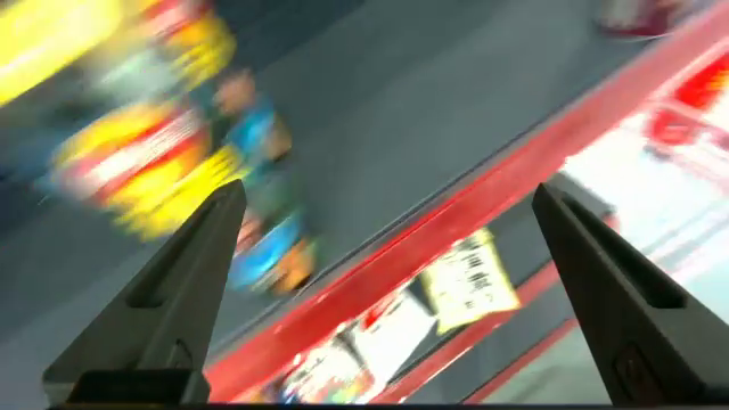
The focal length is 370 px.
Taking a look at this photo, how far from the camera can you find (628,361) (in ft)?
0.26

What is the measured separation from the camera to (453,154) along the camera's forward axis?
0.30 metres

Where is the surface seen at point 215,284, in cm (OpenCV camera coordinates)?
(-4.0, 2.0, 10.1)

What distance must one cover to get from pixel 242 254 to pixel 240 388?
129mm

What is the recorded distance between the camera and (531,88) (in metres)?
0.32

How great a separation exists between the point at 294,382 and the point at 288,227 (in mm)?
501

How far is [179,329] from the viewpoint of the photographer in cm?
8.1

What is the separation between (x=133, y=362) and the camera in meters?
0.07

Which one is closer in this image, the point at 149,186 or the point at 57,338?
the point at 149,186

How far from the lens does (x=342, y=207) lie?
304mm

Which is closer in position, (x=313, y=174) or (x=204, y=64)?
(x=204, y=64)

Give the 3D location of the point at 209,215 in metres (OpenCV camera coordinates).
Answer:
(-0.043, 0.001, 0.105)

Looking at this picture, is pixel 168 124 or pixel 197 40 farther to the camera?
pixel 197 40

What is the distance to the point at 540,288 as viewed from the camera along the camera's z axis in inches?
26.04

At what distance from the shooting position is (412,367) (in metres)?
0.62

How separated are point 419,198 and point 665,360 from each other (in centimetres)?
22.1

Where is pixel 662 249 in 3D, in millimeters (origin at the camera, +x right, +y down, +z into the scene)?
(858, 109, 1058)

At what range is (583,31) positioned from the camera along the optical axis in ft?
1.10

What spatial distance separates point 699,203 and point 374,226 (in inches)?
49.32

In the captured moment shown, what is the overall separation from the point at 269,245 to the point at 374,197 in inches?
4.25

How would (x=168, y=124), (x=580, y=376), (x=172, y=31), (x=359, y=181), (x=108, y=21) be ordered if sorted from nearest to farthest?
(x=108, y=21) < (x=168, y=124) < (x=172, y=31) < (x=359, y=181) < (x=580, y=376)

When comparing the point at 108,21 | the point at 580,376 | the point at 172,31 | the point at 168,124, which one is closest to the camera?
the point at 108,21

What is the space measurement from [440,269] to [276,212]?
504mm
